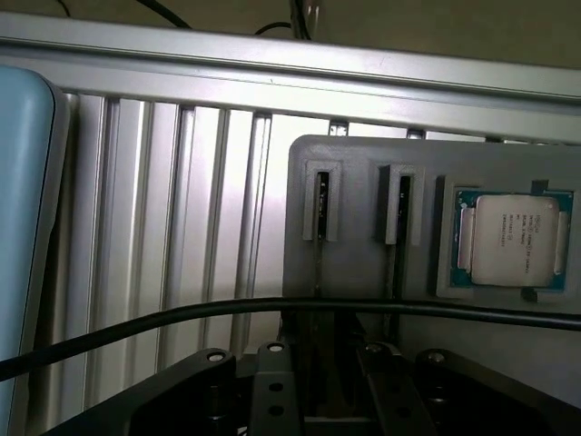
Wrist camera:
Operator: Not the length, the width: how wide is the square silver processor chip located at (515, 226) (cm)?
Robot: From the image, the width of the square silver processor chip located at (515, 226) is estimated at 4cm.
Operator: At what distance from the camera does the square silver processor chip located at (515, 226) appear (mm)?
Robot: Seen from the camera, the square silver processor chip located at (515, 226) lies at a depth of 162mm.
